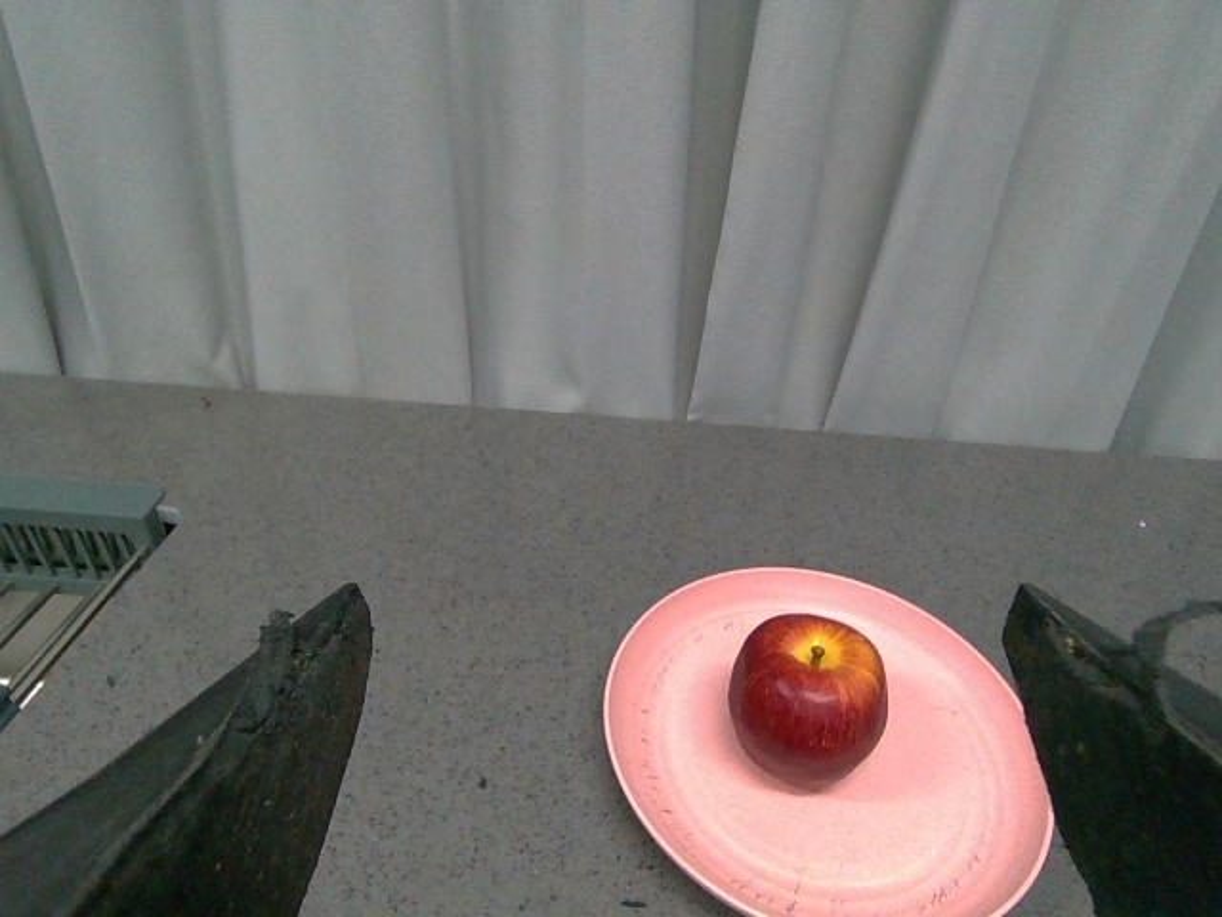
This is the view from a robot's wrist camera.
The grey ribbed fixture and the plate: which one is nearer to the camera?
plate
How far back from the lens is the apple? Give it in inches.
14
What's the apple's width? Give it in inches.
3
